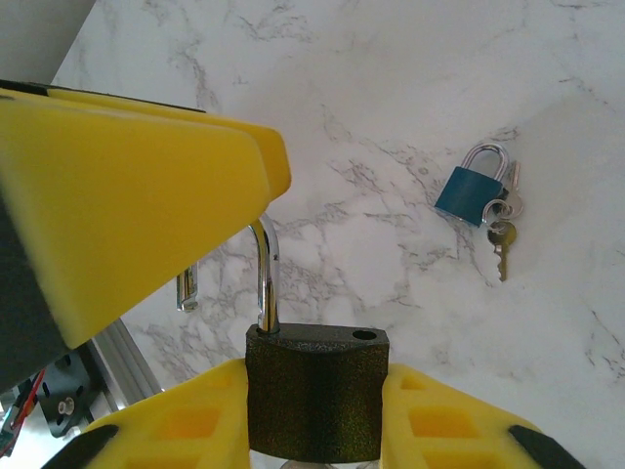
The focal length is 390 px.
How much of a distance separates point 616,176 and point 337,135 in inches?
5.84

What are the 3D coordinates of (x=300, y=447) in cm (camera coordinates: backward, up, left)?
(-8.2, -4.5, 0.3)

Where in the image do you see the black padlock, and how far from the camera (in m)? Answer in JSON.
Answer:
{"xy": [317, 371], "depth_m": 0.081}

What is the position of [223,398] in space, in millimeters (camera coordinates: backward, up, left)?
(-73, -31, 17)

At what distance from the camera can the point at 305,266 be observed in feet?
0.802

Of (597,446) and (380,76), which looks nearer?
(597,446)

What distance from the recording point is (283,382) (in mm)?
82

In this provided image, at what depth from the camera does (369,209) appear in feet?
0.752

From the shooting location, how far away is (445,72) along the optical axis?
0.720ft

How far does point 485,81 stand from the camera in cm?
20.8

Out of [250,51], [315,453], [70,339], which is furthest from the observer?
[250,51]

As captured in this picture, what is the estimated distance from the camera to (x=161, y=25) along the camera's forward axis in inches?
14.25

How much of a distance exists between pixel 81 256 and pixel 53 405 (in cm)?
37.4

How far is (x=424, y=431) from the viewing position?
0.071 meters

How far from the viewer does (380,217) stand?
22.5 cm

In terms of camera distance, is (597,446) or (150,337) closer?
(597,446)

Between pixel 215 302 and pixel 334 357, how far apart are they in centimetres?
21.0
